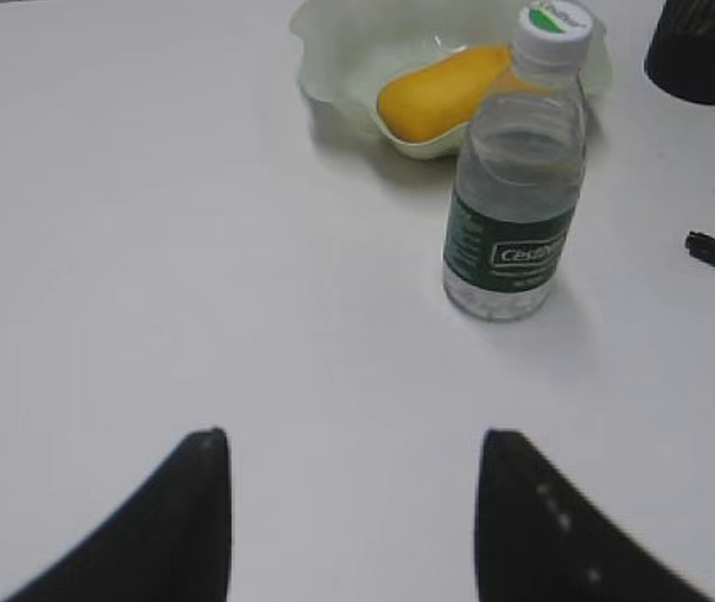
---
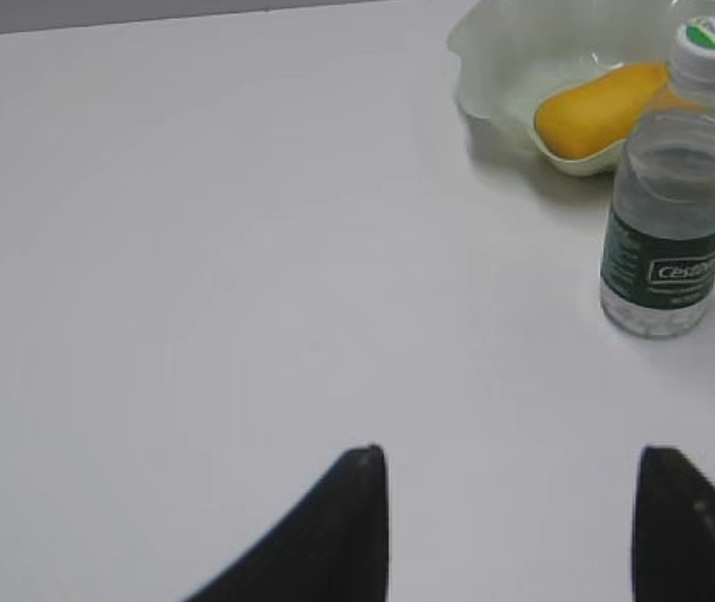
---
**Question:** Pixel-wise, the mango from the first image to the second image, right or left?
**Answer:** Right.

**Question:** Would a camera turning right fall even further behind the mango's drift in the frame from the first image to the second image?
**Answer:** No.

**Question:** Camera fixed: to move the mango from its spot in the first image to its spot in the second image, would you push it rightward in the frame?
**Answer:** Yes.

